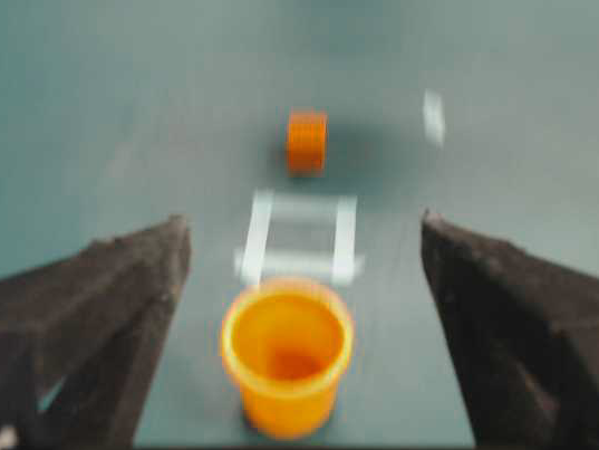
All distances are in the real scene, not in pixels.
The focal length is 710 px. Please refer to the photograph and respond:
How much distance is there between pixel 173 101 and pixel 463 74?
0.223 meters

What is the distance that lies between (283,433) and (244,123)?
243 mm

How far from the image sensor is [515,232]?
429 millimetres

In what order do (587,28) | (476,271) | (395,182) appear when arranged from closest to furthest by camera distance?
(476,271) < (395,182) < (587,28)

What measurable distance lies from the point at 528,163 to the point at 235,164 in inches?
7.68

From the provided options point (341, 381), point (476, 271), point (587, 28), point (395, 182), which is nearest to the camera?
point (476, 271)

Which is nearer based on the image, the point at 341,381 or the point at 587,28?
the point at 341,381

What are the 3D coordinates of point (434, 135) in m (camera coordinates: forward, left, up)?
(0.494, -0.094, 0.062)

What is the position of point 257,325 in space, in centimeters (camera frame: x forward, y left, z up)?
(34.4, 2.0, -4.8)

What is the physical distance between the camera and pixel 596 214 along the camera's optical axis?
17.34 inches

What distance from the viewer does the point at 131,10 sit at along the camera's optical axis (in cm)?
61.4

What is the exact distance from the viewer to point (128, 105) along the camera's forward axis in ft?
1.696

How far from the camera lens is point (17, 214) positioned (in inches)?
17.27

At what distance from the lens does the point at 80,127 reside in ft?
1.635

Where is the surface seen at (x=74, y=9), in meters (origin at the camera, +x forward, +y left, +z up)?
(0.616, 0.197, 0.188)

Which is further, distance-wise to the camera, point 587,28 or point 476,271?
point 587,28

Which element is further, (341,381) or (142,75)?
(142,75)

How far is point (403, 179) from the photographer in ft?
1.518

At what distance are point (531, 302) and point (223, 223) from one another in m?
0.346

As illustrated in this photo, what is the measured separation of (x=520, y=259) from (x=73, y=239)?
35.2 cm

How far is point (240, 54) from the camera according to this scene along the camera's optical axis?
0.566 m

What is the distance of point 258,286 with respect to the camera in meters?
0.399

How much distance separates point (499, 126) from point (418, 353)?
207 mm
